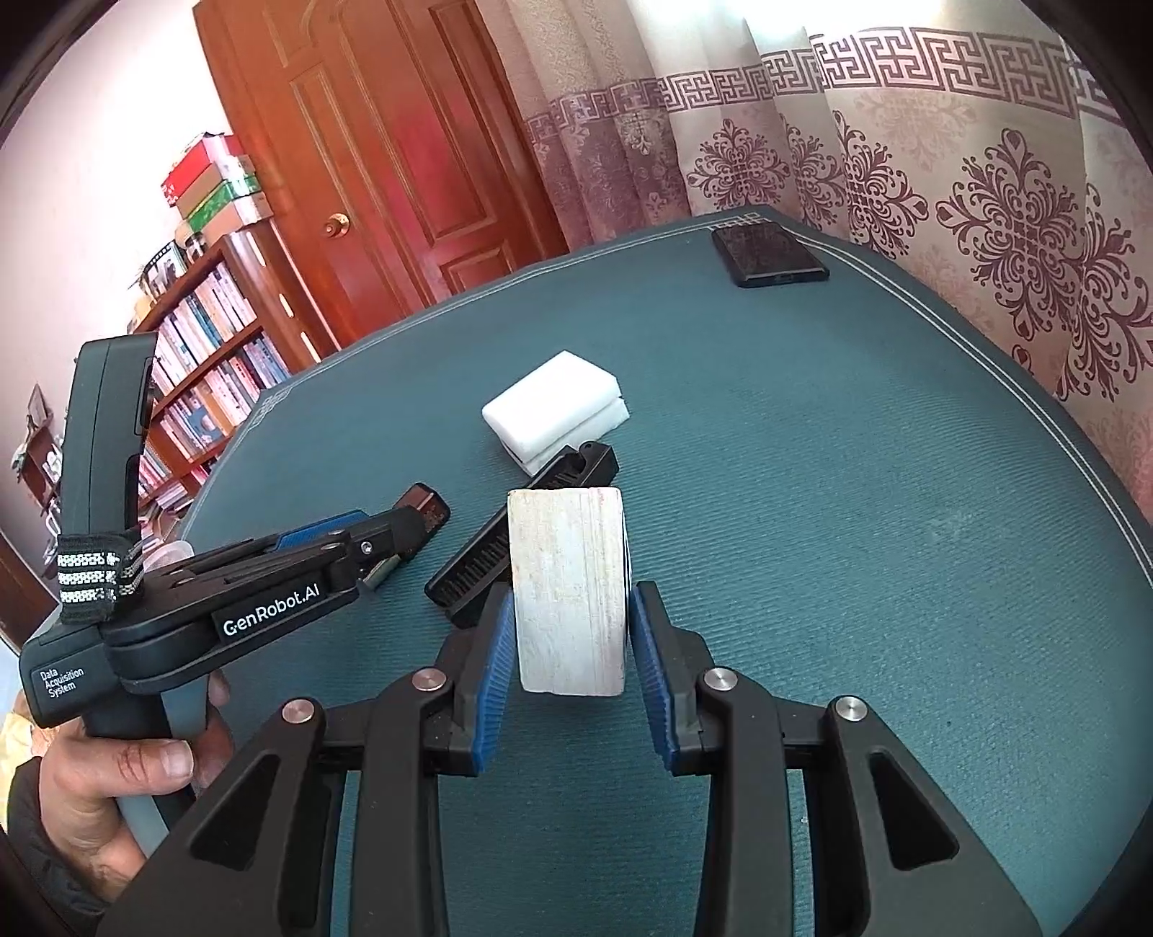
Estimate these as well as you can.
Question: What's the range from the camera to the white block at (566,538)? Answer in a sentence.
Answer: Its depth is about 11.2 centimeters.

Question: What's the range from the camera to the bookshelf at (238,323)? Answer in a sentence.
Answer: Its depth is about 95.7 centimeters.

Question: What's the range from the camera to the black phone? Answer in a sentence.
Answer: Its depth is about 31.6 centimeters.

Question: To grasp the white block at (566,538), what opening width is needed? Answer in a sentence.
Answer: It measures about 3.0 centimeters.

